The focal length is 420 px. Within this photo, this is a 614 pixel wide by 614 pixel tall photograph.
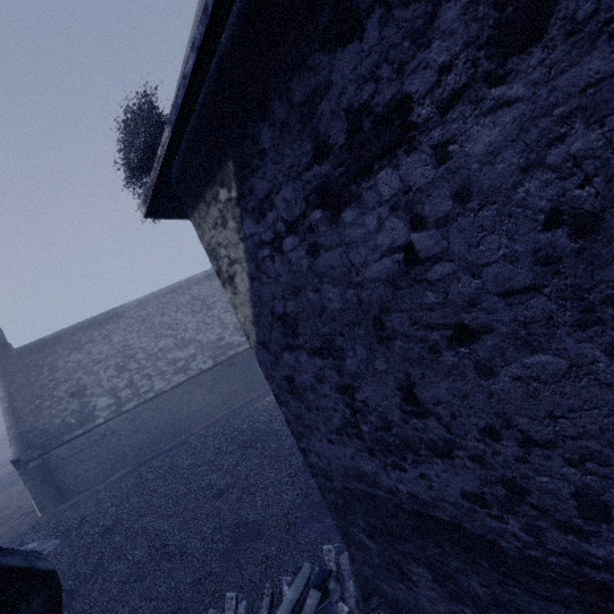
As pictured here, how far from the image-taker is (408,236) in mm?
3113

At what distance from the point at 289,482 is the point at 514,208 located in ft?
33.4

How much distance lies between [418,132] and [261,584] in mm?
7901

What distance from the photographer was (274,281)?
16.3ft

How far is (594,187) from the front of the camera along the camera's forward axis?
216 cm

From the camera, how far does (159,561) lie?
10.4 metres

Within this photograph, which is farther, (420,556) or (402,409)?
(420,556)

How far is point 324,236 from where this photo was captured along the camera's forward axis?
152 inches

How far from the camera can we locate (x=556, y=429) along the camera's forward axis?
2.80 m

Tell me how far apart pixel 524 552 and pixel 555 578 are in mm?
251

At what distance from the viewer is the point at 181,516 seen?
1159 cm

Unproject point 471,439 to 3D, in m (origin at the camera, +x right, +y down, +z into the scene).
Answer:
(1.29, 1.07, 3.41)

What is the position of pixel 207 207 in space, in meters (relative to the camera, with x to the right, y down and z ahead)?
(-1.34, -1.30, 5.66)

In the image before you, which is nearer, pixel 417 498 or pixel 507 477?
pixel 507 477

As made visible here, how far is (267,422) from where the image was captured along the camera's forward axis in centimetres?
1753

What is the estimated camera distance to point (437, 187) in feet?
9.13

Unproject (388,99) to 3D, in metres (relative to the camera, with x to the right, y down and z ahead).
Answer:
(0.48, -1.26, 2.83)

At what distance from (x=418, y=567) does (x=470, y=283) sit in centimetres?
390

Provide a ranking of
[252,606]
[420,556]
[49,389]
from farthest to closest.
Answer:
[49,389], [252,606], [420,556]

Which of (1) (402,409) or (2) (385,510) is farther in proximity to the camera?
(2) (385,510)

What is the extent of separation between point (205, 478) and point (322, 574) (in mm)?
8920

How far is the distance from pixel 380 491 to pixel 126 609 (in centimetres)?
726

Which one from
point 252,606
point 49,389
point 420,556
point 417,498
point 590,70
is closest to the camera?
point 590,70
